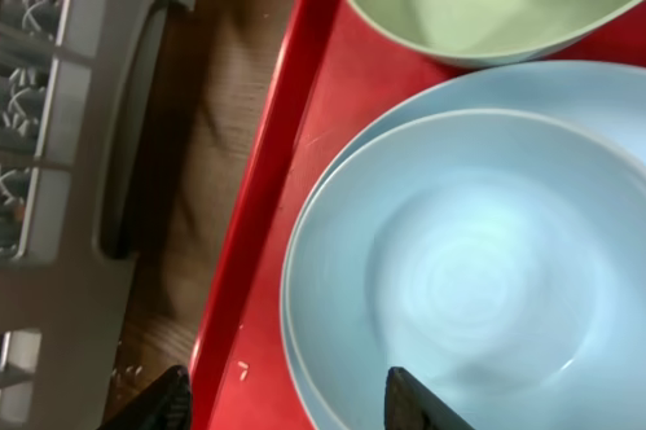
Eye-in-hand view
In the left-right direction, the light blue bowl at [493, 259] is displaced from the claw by 8.3 cm to the right.
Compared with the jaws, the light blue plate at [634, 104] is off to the right.
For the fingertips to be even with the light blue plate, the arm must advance 7.4 cm.
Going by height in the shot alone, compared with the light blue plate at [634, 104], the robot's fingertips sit lower.
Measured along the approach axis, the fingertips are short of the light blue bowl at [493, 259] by 7.8 cm.
